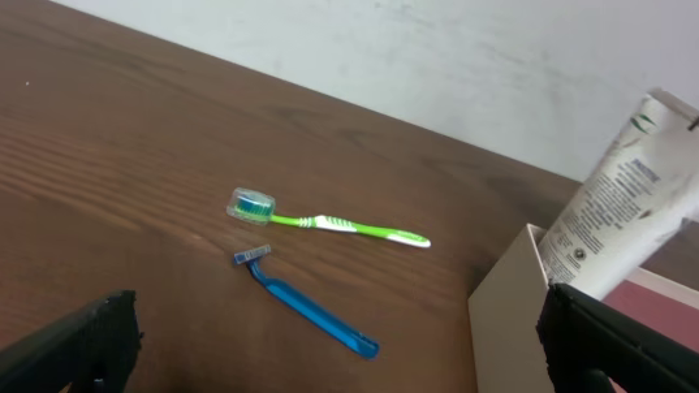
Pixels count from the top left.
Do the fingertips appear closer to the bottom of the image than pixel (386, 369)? No.
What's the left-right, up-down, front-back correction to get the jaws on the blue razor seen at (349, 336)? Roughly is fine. Right by 13mm, down by 159mm, forward by 132mm.
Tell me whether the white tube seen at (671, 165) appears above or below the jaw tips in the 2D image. Above.
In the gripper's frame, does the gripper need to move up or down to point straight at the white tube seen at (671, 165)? Down.
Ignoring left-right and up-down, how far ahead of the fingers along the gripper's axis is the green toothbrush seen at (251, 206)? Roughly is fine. 222mm.
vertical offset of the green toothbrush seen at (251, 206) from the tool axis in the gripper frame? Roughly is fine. Down by 113mm.
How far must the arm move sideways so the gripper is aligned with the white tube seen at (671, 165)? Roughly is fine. Right by 189mm.
